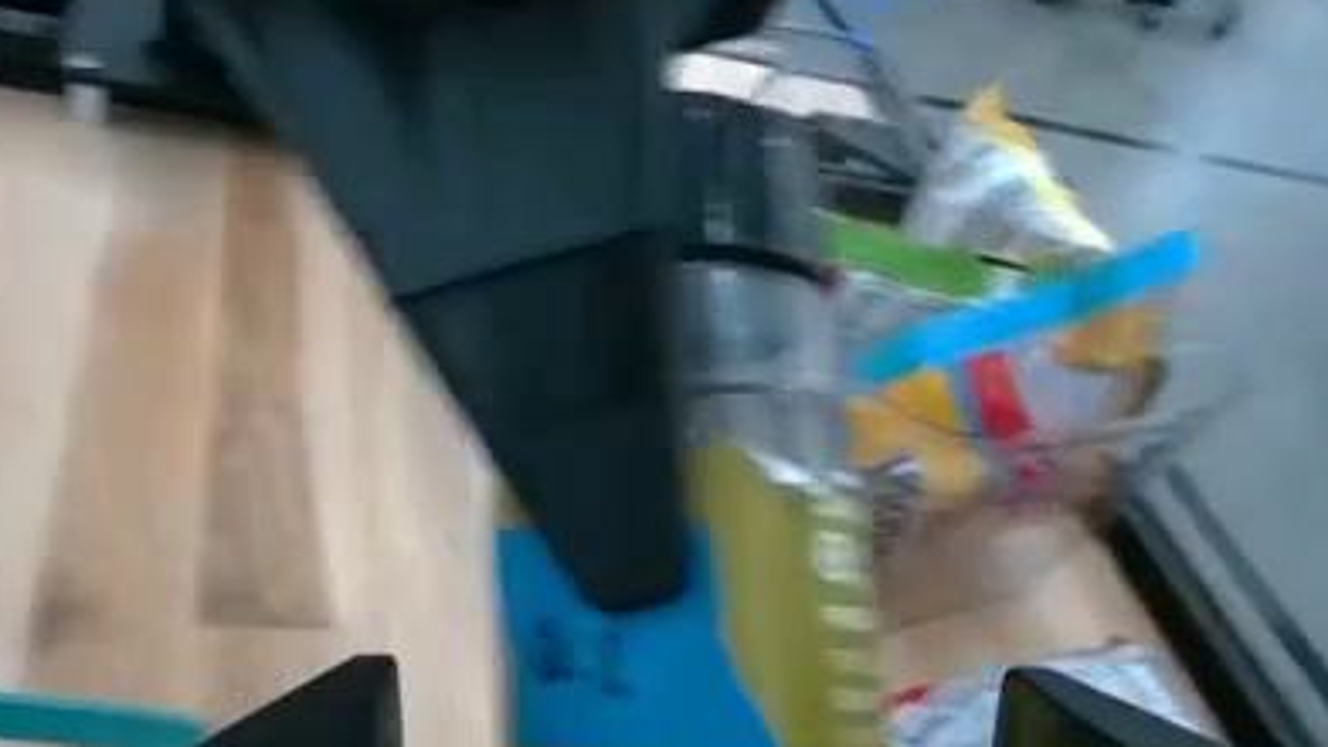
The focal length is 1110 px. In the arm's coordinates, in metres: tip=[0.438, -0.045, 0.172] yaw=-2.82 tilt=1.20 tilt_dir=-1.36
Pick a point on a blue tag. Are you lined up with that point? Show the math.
Blue tag: at (626, 690)
Where the gripper would land if lowered vertically: (706, 708)
Gap right in the image ~ -0.008 m
Gap up in the image ~ 0.002 m
Image right, in the arm's axes = (cos(yaw), sin(yaw)) = (cos(-2.82), sin(-2.82)) = (-0.949, -0.316)
Image up, in the arm's axes = (-sin(yaw), cos(yaw)) = (0.316, -0.949)
Move = gap right * image right + gap up * image up = -0.008 * (-0.949, -0.316) + 0.002 * (0.316, -0.949) = (0.008, 0.001) m
New position = tip + move = (0.438, -0.045) + (0.008, 0.001) = (0.446, -0.044) m
Length of the move = sqrt(0.008**2 + 0.001**2) = 0.008 m
Lined up (within 0.02 m)? 0.008 < 0.02, so yes
